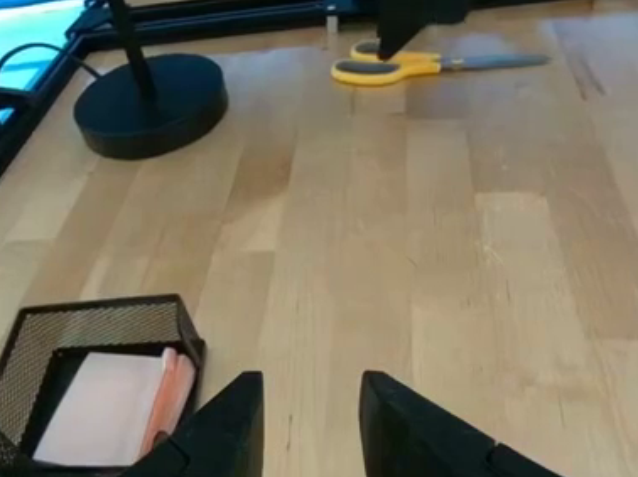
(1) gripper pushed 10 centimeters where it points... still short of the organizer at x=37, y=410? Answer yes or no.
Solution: yes
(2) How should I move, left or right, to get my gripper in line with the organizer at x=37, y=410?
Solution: left
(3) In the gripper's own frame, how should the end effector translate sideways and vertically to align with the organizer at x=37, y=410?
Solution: 14.5 centimeters left, 12.1 centimeters down
